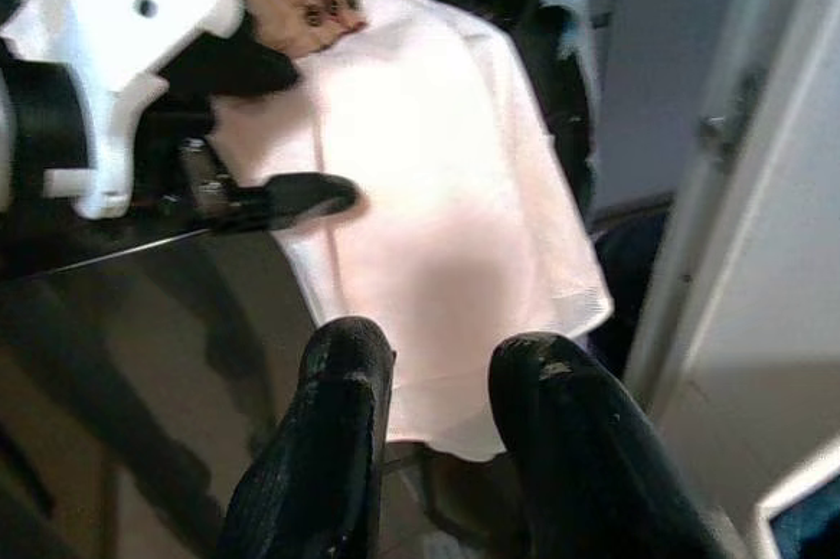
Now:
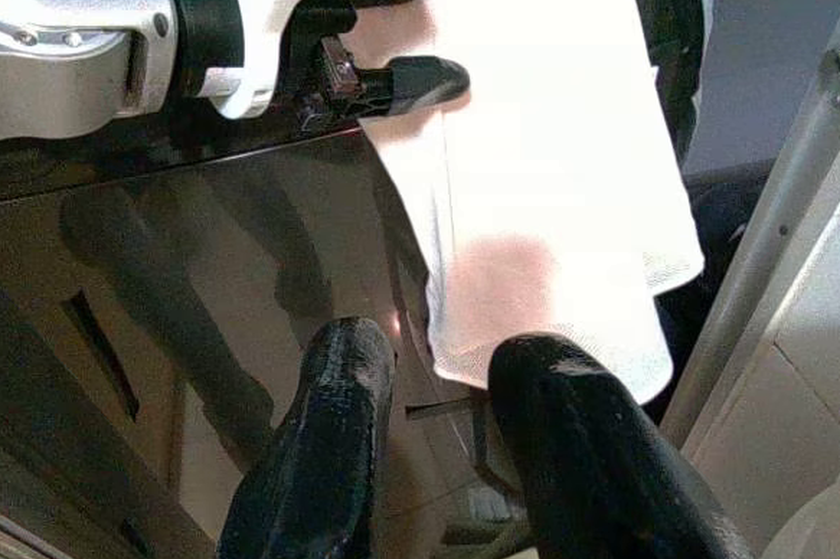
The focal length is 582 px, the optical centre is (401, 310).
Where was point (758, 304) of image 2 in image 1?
[673, 345]
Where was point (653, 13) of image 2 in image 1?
[543, 88]
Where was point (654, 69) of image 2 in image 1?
[551, 136]
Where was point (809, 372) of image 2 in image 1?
[721, 409]
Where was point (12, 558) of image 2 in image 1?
out of view
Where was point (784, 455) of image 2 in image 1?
[709, 489]
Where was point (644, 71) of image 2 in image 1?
[541, 140]
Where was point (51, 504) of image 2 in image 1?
out of view
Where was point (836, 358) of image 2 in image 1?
[742, 395]
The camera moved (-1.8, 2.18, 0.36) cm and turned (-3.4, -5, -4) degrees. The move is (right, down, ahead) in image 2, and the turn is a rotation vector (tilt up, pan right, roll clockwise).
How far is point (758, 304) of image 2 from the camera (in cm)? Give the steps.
Match in image 1: (673, 345)
Lens distortion: small
Corrected for the turn = (673, 345) rotated by (3.4, 5, 4) degrees = (735, 333)
Shift in y = 333 - 304 = 29 px
Pixels from centre = 333 - 310 = 23 px
Depth = (focal length * move down - pixels from centre * move ahead) / shift = (582 * 2.18 - 23 * 0.36) / 29 = (1268.76 - 8.28) / 29 = 1260.48 / 29 = 43.5 cm
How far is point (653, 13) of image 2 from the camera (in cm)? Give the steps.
Match in image 1: (543, 88)
Lens distortion: small
Corrected for the turn = (543, 88) rotated by (3.4, 5, 4) degrees = (620, 54)
Shift in y = 54 - 13 = 41 px
Pixels from centre = 54 - 310 = -256 px
Depth = (focal length * move down - pixels from centre * move ahead) / shift = (582 * 2.18 - (-256) * 0.36) / 41 = (1268.76 - (-92.16)) / 41 = 1360.92 / 41 = 33.2 cm
